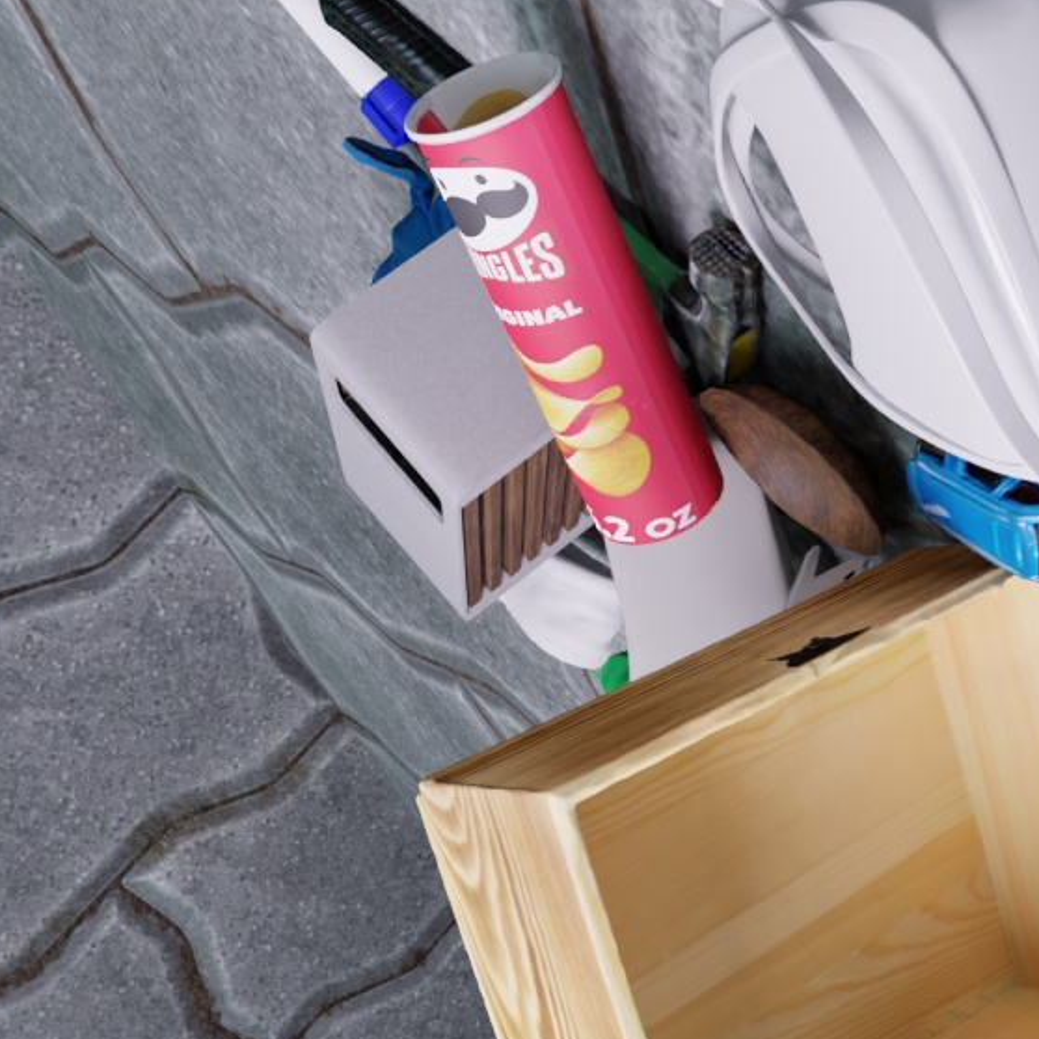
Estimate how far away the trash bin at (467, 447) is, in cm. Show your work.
Edge pixels: (366, 288), (507, 589)
Real span ≈ 18.7 cm
Span in the image = √((507 - 366)² + (589 - 288)²) = 332 px
Focal length ≈ 1710 px
Distance = focal length × real span / span in the image = 1710 × 18.7 / 332 = 96.3 cm
